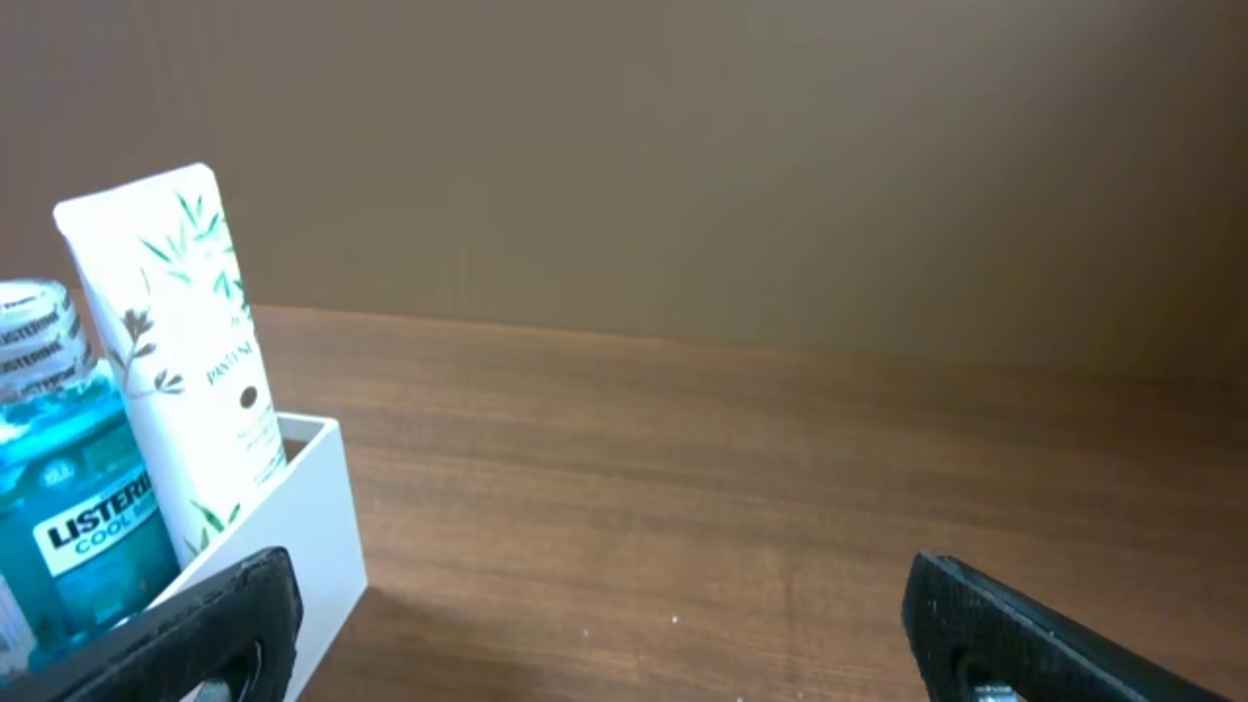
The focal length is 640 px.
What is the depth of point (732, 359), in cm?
59.6
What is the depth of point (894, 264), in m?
0.577
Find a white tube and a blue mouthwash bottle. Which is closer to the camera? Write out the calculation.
White tube: at (145, 231), depth ≈ 20.6 cm
Blue mouthwash bottle: at (88, 564), depth ≈ 23.8 cm
Compare the depths: 20.6 < 23.8
Answer: white tube
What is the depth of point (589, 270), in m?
0.610
